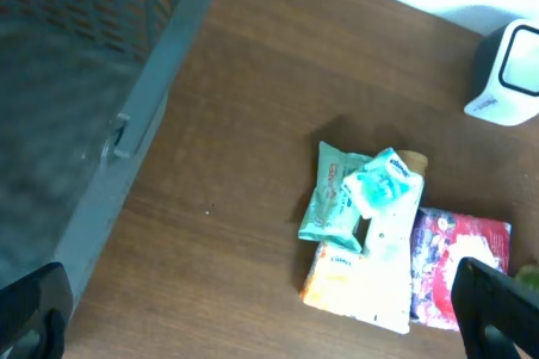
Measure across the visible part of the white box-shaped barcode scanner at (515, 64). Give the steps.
True span ≈ 14.1 cm
Opposite edges: (497, 123), (528, 23)
Span in pixels = √((528 - 497)² + (123 - 23)²) = 105 px
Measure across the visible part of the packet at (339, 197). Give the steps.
True span ≈ 11.7 cm
Opposite edges: (329, 243), (350, 152)
Span in pixels = √((350 - 329)² + (243 - 152)²) = 93 px
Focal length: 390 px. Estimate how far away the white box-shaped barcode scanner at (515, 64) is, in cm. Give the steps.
Depth = focal length × true span / span in pixels = 390 × 14.1 / 105 = 52.4 cm
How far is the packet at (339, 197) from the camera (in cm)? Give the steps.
Depth = focal length × true span / span in pixels = 390 × 11.7 / 93 = 49.1 cm
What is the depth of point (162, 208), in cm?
46.4
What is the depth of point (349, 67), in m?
0.551
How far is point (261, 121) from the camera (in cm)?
51.0
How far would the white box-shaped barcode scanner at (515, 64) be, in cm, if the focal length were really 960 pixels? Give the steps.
Depth = focal length × true span / span in pixels = 960 × 14.1 / 105 = 128.9 cm
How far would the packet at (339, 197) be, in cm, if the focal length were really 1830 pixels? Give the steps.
Depth = focal length × true span / span in pixels = 1830 × 11.7 / 93 = 230.2 cm
